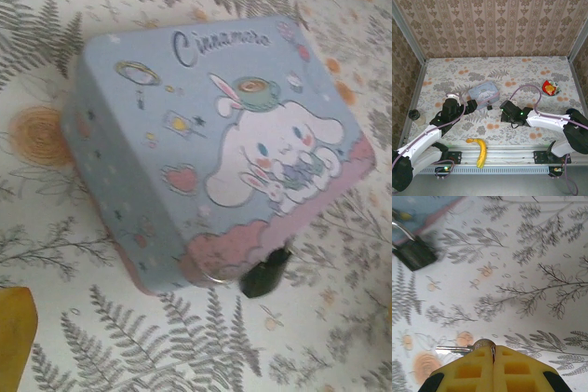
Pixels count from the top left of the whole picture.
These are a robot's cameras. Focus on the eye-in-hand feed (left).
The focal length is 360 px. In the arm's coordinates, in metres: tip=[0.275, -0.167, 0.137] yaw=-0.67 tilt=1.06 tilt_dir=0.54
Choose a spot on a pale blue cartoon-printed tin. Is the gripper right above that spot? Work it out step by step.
Pale blue cartoon-printed tin: at (211, 140)
Going straight down, the gripper lands at: (85, 335)
Error right in the picture: about 0.030 m
Error up in the picture: about 0.085 m
Picture right, in the arm's axes = (cos(yaw), sin(yaw)) = (cos(-0.67), sin(-0.67)) = (0.784, -0.621)
Picture up, in the arm's axes = (-sin(yaw), cos(yaw)) = (0.621, 0.784)
Move = error right * picture right + error up * picture up = 0.030 * (0.784, -0.621) + 0.085 * (0.621, 0.784) = (0.076, 0.048) m
New position = tip + move = (0.275, -0.167) + (0.076, 0.048) = (0.351, -0.119) m
Length of the move = sqrt(0.076^2 + 0.048^2) = 0.090 m
Lined up (within 0.02 m)? 0.090 >= 0.02, so no
